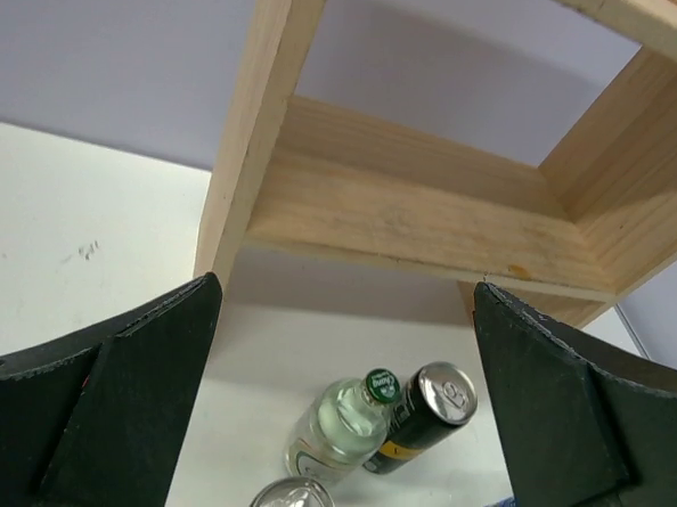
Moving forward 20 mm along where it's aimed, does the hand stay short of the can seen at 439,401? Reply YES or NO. YES
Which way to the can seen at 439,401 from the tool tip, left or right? right
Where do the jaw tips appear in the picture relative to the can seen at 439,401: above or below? above
